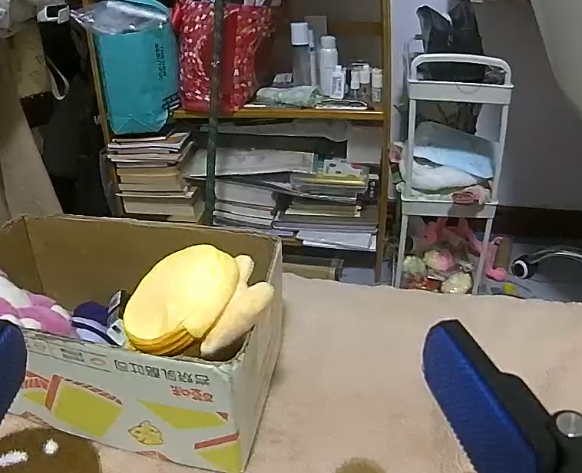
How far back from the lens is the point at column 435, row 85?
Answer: Approximately 30.7 inches.
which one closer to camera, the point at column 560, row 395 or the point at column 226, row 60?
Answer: The point at column 560, row 395.
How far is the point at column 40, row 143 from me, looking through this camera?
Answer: Approximately 42.5 inches.
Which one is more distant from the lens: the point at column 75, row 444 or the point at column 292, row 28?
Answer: The point at column 292, row 28.
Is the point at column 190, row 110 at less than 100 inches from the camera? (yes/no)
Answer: Yes.
